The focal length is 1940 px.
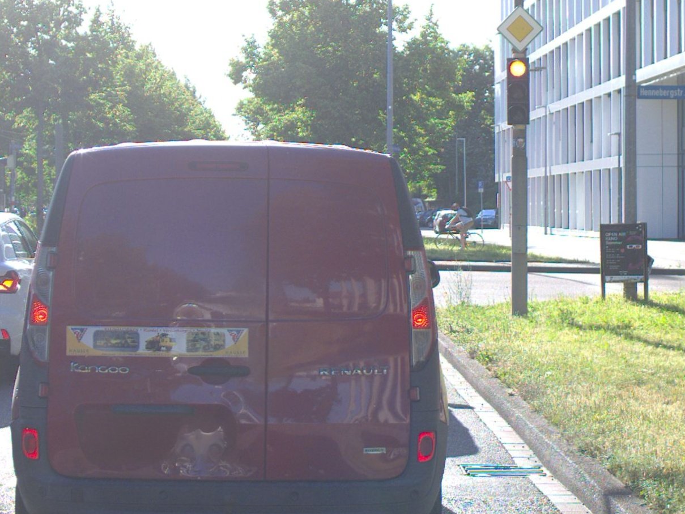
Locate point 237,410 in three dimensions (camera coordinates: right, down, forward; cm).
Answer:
(-41, 58, 748)

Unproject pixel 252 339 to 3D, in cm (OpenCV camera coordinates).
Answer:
(-35, 32, 748)

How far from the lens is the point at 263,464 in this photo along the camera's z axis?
294 inches

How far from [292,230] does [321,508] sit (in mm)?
1065

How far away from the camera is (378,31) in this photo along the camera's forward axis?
66046 mm

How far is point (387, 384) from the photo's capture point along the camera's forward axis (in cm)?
752

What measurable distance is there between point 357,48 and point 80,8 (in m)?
10.1

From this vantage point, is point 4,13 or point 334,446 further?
point 4,13

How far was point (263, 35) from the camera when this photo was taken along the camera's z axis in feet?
229

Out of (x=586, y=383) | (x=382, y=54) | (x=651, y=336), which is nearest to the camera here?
(x=586, y=383)

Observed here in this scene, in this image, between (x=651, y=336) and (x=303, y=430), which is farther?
(x=651, y=336)

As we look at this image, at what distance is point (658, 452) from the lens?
10.8m

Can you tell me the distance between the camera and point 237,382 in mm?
7467

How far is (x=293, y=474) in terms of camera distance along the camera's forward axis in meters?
7.48

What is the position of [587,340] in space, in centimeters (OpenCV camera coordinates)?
(245, 83, 1946)

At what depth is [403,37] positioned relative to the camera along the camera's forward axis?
217ft

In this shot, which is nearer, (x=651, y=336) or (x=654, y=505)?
(x=654, y=505)

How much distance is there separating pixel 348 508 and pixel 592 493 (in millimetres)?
3333

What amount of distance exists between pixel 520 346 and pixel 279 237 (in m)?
11.1

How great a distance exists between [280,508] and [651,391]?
756 cm

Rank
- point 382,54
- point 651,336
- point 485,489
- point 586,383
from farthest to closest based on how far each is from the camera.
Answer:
1. point 382,54
2. point 651,336
3. point 586,383
4. point 485,489

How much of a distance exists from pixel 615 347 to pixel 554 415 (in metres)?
5.30

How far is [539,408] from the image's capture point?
13.9m
